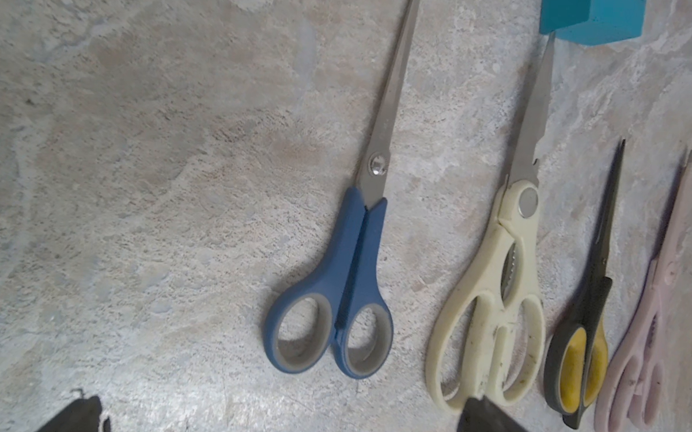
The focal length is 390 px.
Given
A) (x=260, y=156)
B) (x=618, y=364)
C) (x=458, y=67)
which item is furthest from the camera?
(x=618, y=364)

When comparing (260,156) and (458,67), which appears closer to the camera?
(260,156)

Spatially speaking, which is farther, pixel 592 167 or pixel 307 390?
pixel 592 167

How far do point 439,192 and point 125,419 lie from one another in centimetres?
16.5

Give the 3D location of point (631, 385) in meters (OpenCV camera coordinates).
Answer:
(0.207, 0.116, 0.332)

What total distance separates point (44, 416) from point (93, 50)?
0.380 ft

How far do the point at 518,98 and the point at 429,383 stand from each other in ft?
0.491

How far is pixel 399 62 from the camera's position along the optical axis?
17.1 centimetres

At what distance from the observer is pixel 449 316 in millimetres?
212

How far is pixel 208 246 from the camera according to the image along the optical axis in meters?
0.142

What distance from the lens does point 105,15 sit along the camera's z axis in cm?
11.1

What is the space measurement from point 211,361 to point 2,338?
71mm

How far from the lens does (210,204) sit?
0.140 meters

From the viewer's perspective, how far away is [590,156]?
0.885 feet

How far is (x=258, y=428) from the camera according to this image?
0.548 ft

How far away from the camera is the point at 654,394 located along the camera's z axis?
0.358m

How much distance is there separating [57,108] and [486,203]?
20.2 cm

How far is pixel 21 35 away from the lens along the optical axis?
10.0 centimetres

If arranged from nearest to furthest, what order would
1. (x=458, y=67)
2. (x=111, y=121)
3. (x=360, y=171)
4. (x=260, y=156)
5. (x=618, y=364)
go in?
(x=111, y=121), (x=260, y=156), (x=360, y=171), (x=458, y=67), (x=618, y=364)

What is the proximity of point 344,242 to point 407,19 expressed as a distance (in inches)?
3.74

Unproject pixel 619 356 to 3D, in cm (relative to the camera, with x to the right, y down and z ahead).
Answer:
(19.5, 9.5, 32.4)

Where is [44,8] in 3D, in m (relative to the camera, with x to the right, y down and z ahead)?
(-0.091, -0.059, 0.101)

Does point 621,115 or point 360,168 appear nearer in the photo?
point 360,168
